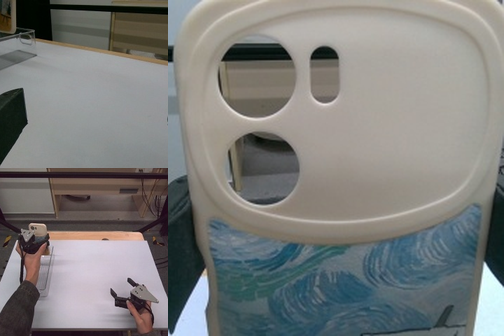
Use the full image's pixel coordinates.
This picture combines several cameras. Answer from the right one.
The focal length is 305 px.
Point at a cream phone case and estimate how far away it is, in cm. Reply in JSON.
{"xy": [377, 140], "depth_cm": 7.2}
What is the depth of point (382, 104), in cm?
7.0
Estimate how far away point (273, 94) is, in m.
1.269
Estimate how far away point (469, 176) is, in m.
0.075
